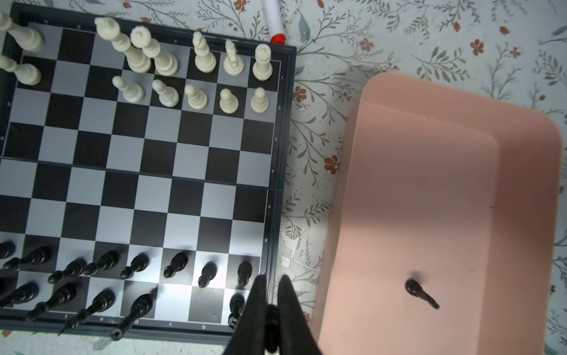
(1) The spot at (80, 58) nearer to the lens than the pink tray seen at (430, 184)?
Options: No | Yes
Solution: Yes
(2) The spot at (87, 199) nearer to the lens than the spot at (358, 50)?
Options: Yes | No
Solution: Yes
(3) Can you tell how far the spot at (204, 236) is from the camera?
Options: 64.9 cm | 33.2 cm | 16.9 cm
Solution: 16.9 cm
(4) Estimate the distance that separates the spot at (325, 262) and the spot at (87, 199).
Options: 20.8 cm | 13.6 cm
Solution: 20.8 cm
